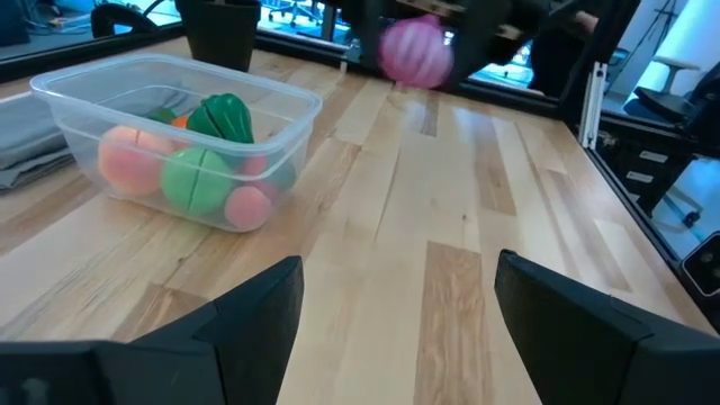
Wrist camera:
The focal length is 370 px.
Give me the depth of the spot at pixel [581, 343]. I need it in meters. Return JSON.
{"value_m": 0.069}
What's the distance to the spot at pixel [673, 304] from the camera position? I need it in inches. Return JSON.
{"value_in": 11.9}
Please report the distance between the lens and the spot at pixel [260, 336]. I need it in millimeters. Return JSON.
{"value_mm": 75}
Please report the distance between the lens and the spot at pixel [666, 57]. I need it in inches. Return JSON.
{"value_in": 101.7}
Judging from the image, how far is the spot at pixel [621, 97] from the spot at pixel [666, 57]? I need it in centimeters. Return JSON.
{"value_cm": 35.1}
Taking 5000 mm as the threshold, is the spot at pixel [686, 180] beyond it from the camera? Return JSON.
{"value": false}
